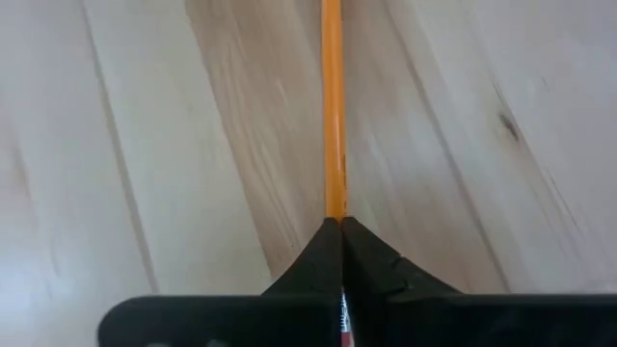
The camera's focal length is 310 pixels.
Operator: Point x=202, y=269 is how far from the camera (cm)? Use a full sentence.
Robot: Along the camera's viewing axis, point x=202, y=269 is 11cm out.
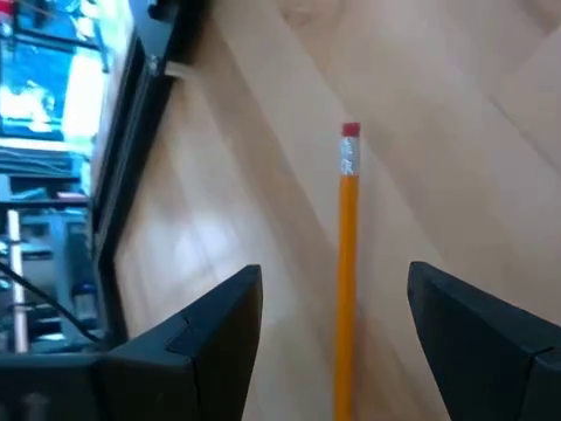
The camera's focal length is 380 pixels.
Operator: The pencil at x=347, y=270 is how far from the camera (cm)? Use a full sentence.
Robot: Along the camera's viewing axis, the pencil at x=347, y=270 is 15cm out.
